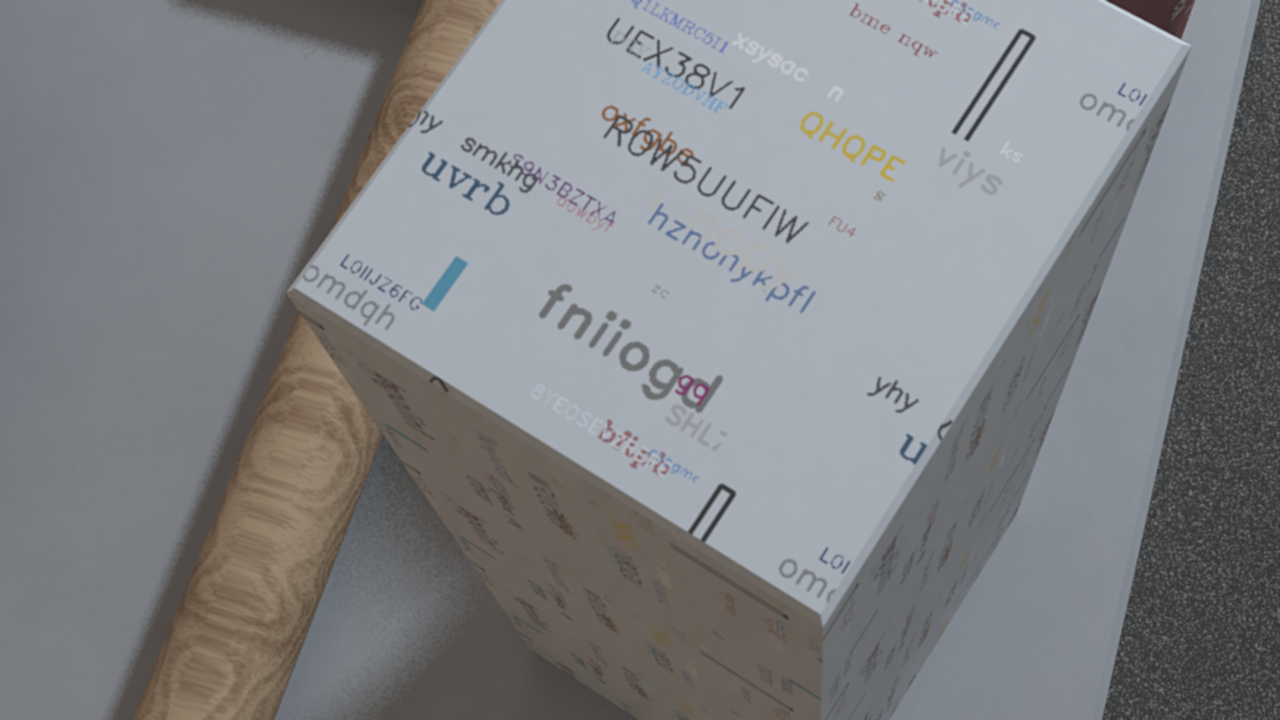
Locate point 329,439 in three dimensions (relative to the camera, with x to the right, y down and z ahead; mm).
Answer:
(-60, 15, 400)

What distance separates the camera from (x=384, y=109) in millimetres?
425

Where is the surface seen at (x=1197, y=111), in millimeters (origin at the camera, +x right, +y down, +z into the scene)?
(116, -52, 433)

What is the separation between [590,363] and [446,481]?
6.4 cm

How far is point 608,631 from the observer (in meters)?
0.31

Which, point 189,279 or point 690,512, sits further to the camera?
point 189,279

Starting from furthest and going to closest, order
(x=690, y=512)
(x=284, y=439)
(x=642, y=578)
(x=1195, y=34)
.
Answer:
1. (x=1195, y=34)
2. (x=284, y=439)
3. (x=642, y=578)
4. (x=690, y=512)

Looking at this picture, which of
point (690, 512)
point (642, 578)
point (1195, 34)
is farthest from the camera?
point (1195, 34)

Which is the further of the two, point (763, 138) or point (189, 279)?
point (189, 279)

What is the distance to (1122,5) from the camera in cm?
35.0

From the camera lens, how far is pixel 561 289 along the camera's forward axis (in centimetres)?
21.5

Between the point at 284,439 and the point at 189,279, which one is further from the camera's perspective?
the point at 189,279

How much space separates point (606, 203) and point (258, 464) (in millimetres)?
197

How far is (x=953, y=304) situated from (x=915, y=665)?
178 millimetres

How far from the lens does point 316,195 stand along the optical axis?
1.453ft

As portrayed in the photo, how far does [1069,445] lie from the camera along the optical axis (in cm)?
41.3

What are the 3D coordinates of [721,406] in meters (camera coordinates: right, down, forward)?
(0.008, 0.005, 0.210)

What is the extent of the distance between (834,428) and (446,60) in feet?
0.76

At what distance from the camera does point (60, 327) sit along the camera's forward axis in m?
0.44

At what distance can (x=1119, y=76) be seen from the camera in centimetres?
21.8

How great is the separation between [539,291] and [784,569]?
39mm

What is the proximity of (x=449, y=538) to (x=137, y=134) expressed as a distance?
11.5 centimetres

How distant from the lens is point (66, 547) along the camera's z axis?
0.42 metres
